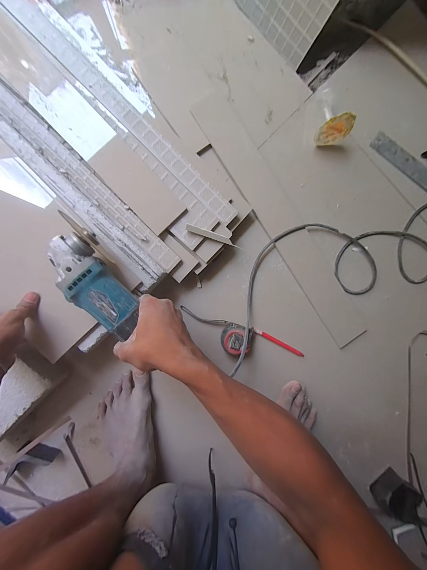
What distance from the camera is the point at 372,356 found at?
51.2 cm

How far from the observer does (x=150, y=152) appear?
41.9 cm

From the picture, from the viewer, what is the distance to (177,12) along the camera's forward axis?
0.455 metres

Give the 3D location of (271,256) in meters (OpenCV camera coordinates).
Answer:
(0.126, -0.061, 0.491)

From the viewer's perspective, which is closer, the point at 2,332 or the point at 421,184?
the point at 2,332

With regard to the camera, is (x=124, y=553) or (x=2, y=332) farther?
(x=2, y=332)

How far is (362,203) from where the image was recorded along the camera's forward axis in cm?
49.9

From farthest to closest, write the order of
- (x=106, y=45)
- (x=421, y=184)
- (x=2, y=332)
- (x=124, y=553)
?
1. (x=421, y=184)
2. (x=106, y=45)
3. (x=2, y=332)
4. (x=124, y=553)

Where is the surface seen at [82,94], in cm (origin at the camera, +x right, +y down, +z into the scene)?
(-23.2, -33.7, 40.0)

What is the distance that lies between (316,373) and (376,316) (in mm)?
186

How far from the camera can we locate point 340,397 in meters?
0.515

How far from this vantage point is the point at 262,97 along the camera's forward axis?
1.560ft

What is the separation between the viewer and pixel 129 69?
17.79 inches

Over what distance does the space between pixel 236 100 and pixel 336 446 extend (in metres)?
0.787

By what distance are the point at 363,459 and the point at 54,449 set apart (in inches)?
26.69

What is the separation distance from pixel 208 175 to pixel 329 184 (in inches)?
10.48

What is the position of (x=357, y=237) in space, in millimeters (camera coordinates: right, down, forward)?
(317, -104, 497)

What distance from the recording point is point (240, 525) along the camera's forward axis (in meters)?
0.347

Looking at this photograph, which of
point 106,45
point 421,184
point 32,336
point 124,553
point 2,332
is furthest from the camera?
point 421,184

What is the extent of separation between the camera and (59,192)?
15.07 inches

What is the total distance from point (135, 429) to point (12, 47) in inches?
28.17

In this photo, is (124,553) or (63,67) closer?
(124,553)

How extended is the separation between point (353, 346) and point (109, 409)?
0.544 m
